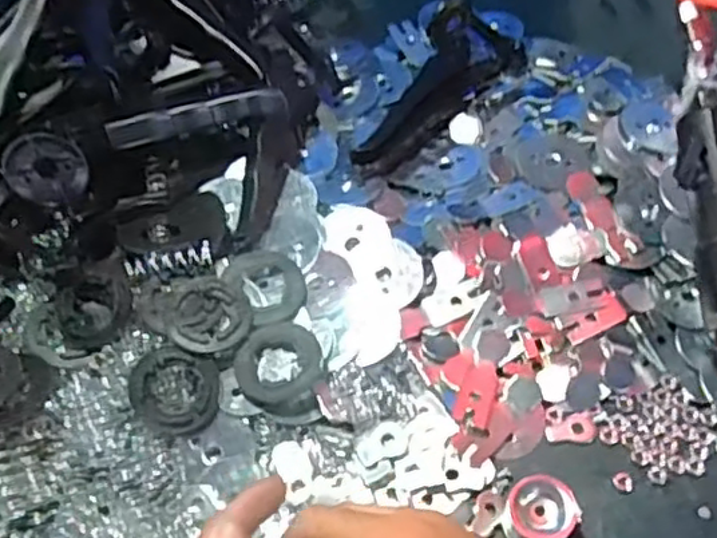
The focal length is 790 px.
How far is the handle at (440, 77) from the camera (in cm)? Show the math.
Opposite edges: (352, 165), (506, 35)
Physical size ≈ 14.1 cm
Size in pixels = √((506 − 352)² + (165 − 35)²) = 202 px
Depth = focal length × physical size / size in pixels = 790 × 14.1 / 202 = 55.1 cm
